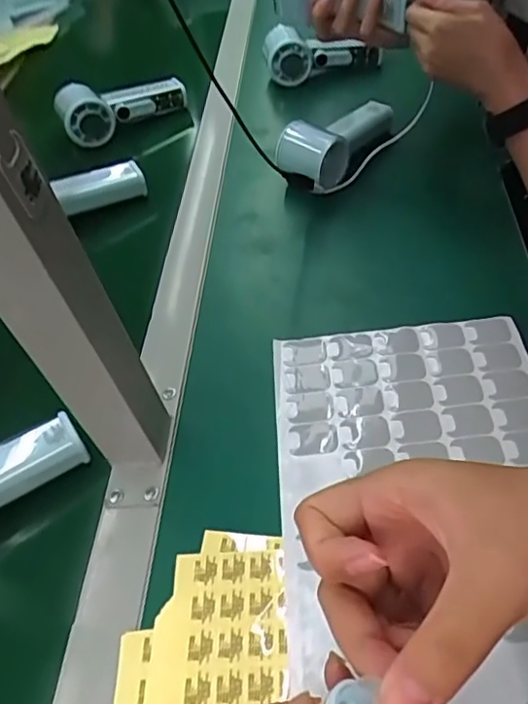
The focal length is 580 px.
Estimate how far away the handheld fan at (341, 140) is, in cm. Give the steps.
Opposite edges: (390, 106), (311, 187)
Actual size: about 12.7 cm
Size in pixels = sqrt((390 - 311)^2 + (187 - 106)^2) = 113 px
Distance = focal length * actual size / size in pixels = 580 * 12.7 / 113 = 65.2 cm
